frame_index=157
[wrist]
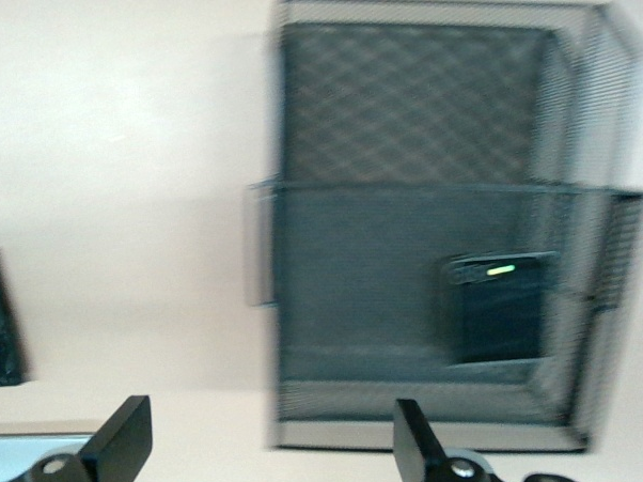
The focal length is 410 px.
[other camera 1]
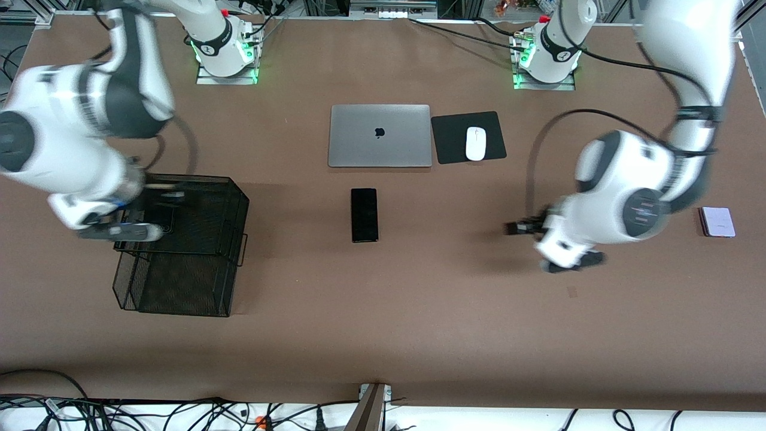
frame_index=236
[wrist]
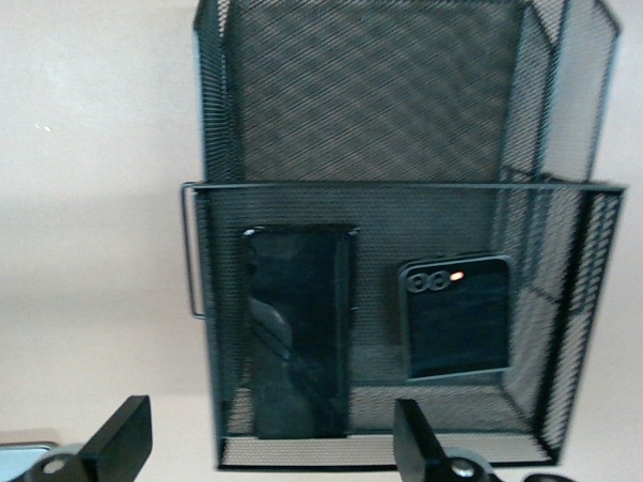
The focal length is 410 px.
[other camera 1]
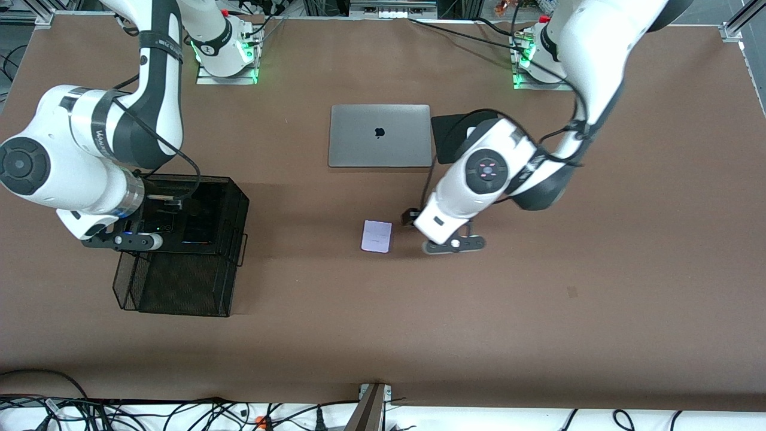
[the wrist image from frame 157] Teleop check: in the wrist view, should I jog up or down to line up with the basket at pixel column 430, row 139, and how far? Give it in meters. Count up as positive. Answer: +0.146
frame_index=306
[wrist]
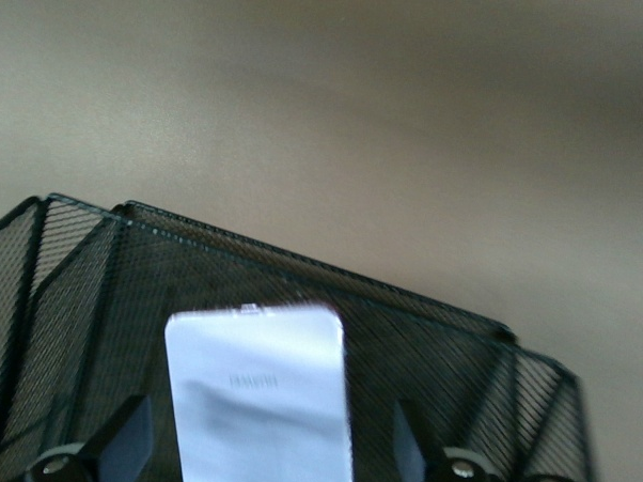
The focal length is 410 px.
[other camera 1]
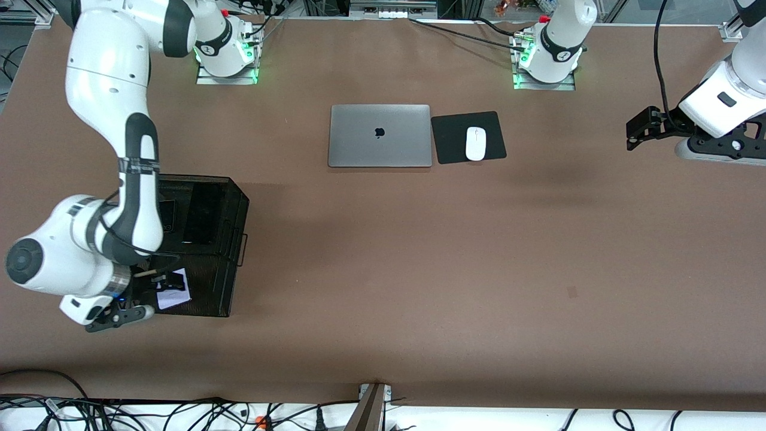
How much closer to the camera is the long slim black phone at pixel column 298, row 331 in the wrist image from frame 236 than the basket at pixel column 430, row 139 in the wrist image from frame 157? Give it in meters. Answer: 0.123
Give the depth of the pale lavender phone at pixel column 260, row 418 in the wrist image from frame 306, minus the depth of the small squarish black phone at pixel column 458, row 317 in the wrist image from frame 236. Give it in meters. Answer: -0.098
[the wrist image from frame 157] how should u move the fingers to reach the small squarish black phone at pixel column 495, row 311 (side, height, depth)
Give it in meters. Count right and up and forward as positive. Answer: [+0.148, +0.007, +0.129]
